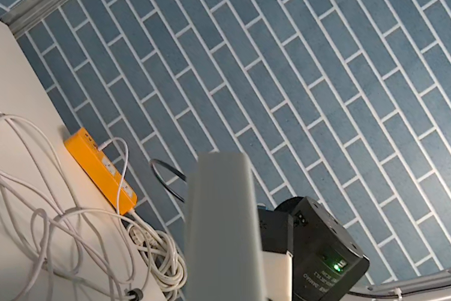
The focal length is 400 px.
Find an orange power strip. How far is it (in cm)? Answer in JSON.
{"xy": [90, 158], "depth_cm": 66.1}
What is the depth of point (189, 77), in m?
0.740
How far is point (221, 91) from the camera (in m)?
0.738
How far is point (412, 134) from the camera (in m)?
0.718
